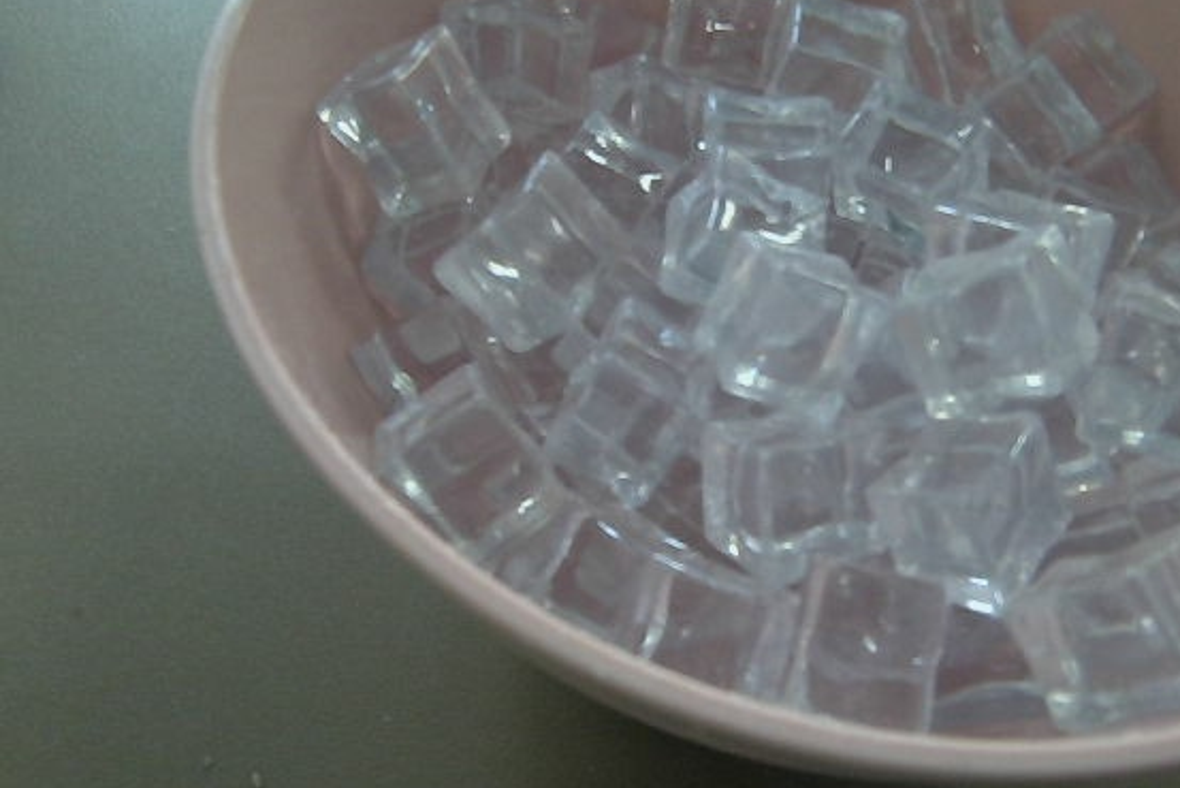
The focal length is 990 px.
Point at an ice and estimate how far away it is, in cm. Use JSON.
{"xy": [415, 116], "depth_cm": 17.5}
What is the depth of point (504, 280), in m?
0.171
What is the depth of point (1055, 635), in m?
0.142
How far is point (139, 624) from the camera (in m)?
0.196
